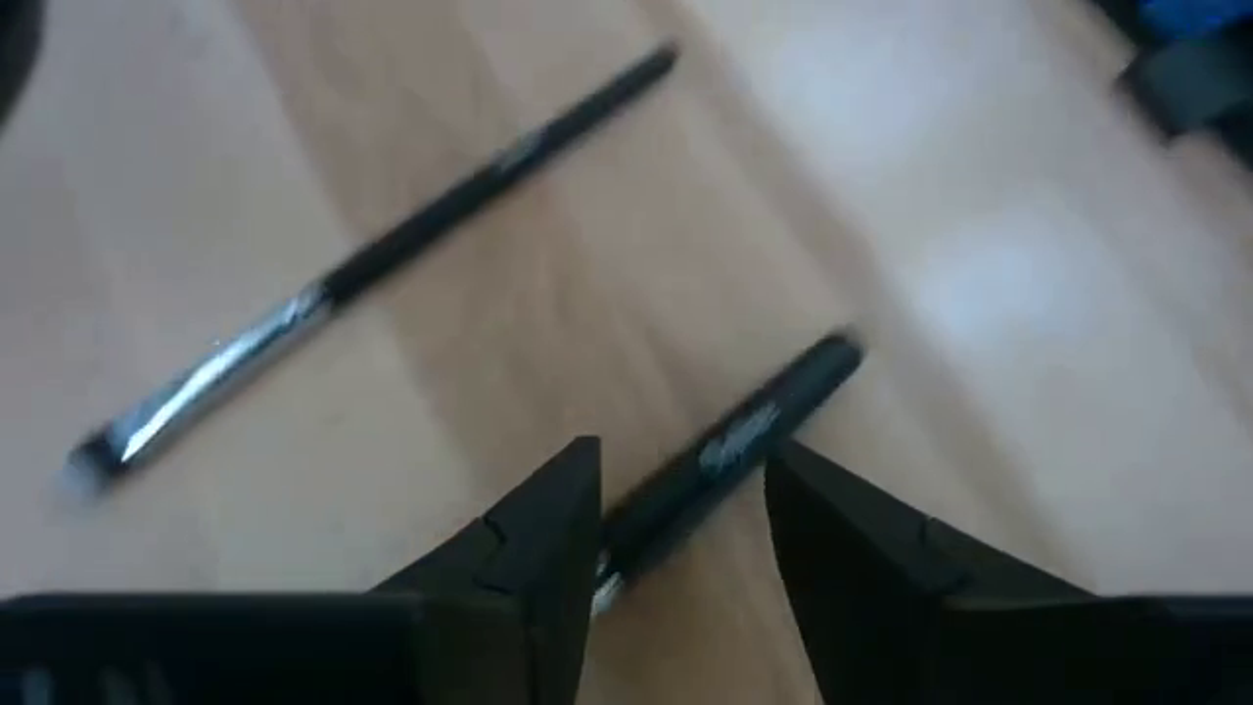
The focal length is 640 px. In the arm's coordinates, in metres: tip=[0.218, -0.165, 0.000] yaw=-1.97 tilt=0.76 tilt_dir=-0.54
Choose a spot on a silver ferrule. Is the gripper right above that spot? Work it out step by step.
Silver ferrule: pixel (145, 427)
Where the gripper would land: (672, 488)
Error right in the picture ≈ -0.098 m
Error up in the picture ≈ 0.008 m
Picture right, in the arm's axes = (cos(yaw), sin(yaw)) = (cos(-1.97), sin(-1.97)) = (-0.389, -0.921)
Picture up, in the arm's axes = (-sin(yaw), cos(yaw)) = (0.921, -0.389)
Move = error right × picture right + error up × picture up = -0.098 × (-0.389, -0.921) + 0.008 × (0.921, -0.389) = (0.045, 0.087) m
Goal = tip + move = (0.218, -0.165) + (0.045, 0.087) = (0.263, -0.078) m
Length of the move = √(0.045² + 0.087²) = 0.098 m
Lined up (within 0.02 m)? 0.098 ≥ 0.02, so no
